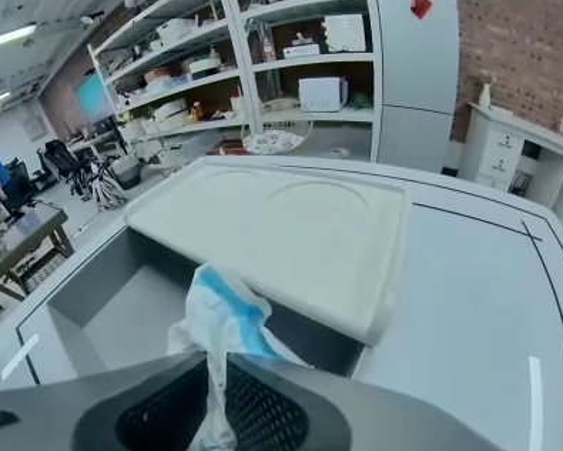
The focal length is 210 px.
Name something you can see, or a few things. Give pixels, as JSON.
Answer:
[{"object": "lid", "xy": [288, 236]}]

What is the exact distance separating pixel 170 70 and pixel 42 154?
5.20m

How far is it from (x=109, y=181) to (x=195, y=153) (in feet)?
3.57

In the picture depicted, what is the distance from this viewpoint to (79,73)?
98.53 inches

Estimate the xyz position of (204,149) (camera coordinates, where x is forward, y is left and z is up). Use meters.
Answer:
(2.397, 0.863, 0.924)

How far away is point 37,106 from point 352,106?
760.1 cm

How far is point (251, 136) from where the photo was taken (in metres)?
1.70

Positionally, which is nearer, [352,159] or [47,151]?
[352,159]

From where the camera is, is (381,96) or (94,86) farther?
(94,86)

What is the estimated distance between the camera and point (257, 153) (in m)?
1.51

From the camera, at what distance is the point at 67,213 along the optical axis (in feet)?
7.54

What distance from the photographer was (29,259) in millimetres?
887

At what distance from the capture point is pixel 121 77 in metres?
2.02

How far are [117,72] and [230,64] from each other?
1582 millimetres

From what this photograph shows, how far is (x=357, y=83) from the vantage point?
1878mm

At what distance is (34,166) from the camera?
354.2 centimetres

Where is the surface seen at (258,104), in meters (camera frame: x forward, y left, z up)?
(1.789, 0.151, 1.043)

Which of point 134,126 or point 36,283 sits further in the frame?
point 134,126
